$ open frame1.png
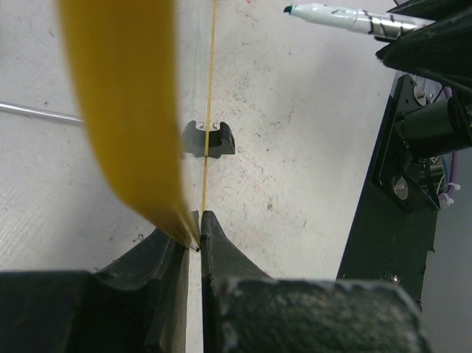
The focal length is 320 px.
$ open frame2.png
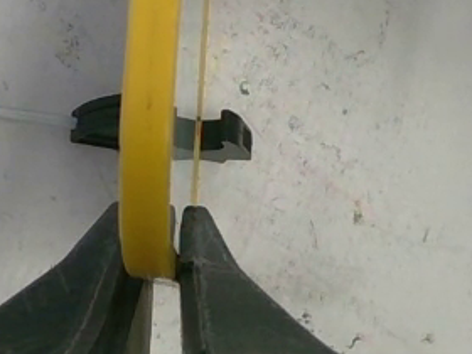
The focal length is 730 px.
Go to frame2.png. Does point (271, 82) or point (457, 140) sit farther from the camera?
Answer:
point (457, 140)
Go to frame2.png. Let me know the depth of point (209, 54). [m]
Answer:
0.321
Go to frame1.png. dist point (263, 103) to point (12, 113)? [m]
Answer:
0.201
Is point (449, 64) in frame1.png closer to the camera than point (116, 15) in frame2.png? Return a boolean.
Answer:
true
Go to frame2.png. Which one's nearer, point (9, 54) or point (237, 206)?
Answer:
point (9, 54)
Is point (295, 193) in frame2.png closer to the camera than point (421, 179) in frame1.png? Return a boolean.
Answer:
true
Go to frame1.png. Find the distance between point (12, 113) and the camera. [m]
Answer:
0.175
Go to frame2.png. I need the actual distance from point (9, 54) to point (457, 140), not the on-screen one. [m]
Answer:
0.234
